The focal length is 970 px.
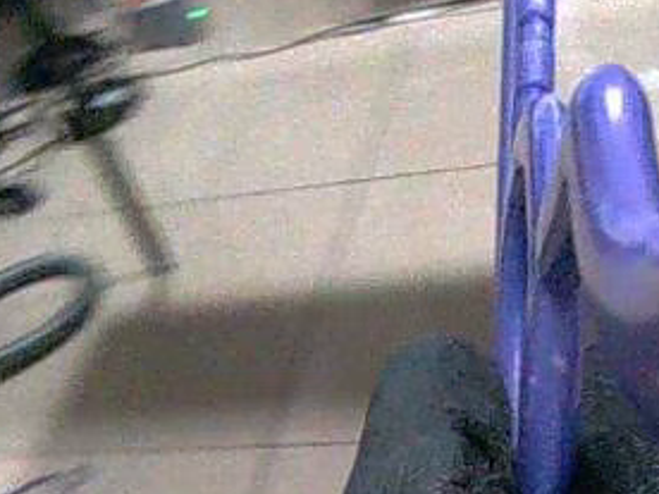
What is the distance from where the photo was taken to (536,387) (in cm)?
7.2

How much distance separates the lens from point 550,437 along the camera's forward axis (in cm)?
7.0

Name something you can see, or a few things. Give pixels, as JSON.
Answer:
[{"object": "thin purple bar", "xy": [524, 237]}]

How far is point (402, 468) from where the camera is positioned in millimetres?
67

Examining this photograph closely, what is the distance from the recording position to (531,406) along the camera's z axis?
0.072 metres
